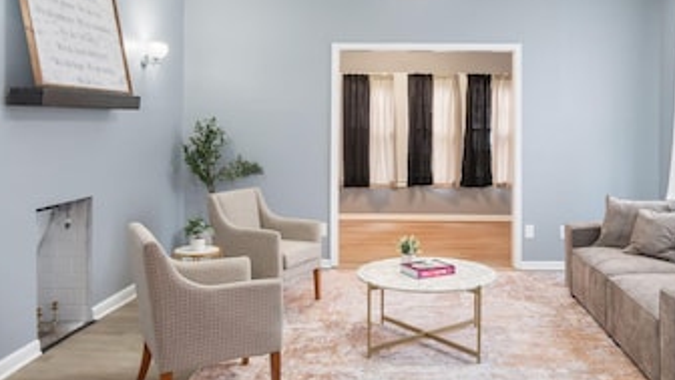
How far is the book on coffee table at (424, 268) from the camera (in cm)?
417.6
